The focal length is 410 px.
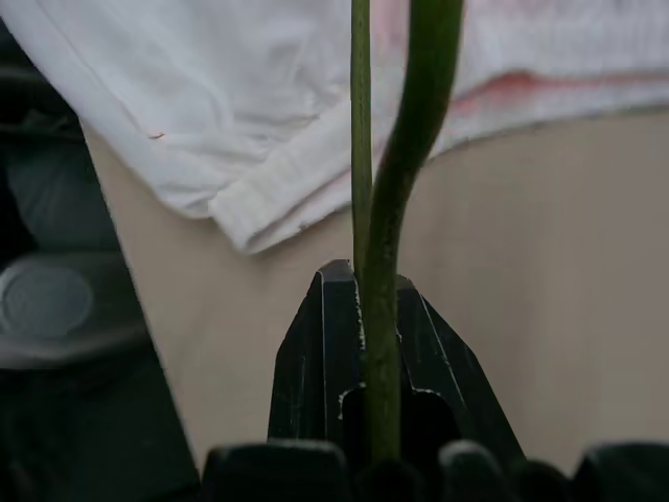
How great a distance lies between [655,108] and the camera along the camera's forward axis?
0.204 meters

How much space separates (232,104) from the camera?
0.638ft

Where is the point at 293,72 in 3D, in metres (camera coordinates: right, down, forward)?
(-0.016, -0.081, 0.189)

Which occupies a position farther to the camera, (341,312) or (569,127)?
(569,127)

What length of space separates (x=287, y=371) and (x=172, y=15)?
193mm

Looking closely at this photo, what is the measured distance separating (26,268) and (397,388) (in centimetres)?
35.6

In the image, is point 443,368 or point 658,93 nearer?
point 443,368

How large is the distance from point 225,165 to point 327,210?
5.4 centimetres

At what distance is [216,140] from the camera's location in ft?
0.638

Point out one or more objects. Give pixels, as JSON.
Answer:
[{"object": "thin olive-grey wire hanger", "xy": [402, 156]}]

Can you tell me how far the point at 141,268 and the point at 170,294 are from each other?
1.9 centimetres

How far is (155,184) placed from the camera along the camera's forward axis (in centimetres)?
19.4

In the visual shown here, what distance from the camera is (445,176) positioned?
199 millimetres

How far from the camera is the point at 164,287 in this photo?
7.78 inches

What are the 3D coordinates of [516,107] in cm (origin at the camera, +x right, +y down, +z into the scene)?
(9.1, -6.8, 19.6)

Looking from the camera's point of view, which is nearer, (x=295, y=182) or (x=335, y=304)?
(x=335, y=304)

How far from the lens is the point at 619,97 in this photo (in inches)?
7.67

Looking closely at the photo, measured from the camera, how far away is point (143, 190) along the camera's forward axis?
198mm
